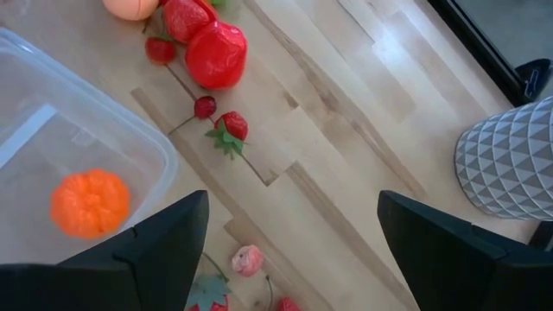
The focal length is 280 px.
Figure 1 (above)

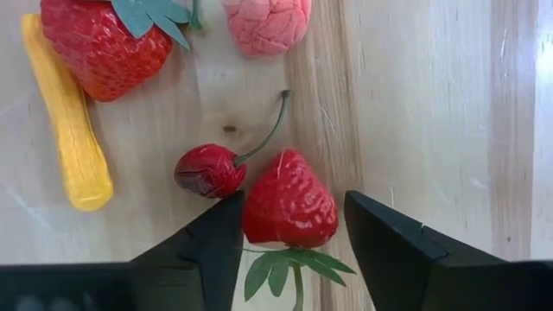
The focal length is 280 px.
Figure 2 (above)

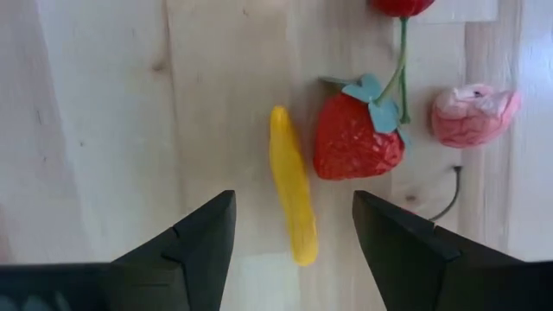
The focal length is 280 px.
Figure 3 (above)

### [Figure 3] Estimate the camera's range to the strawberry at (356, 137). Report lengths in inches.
3.5in

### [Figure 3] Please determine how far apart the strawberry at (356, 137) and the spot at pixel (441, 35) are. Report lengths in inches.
2.6in

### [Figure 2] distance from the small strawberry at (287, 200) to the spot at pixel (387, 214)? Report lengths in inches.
1.2in

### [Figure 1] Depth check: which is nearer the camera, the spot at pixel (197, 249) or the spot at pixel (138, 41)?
the spot at pixel (197, 249)

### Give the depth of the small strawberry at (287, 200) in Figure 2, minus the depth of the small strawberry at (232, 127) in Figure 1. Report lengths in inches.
-6.6in

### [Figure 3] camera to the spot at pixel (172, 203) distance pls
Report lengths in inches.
4.7in

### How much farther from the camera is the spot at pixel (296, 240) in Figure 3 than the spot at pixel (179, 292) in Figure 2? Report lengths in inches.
2.7in

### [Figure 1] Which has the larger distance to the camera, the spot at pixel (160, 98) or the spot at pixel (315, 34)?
the spot at pixel (315, 34)

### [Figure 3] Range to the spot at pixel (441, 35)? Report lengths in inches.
4.5in

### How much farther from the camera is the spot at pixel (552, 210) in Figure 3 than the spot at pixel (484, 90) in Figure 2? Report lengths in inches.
0.9in

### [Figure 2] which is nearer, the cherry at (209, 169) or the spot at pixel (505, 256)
the cherry at (209, 169)

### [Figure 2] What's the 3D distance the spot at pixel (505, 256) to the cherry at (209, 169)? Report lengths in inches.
5.2in

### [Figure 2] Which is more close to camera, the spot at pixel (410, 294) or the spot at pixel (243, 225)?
the spot at pixel (410, 294)

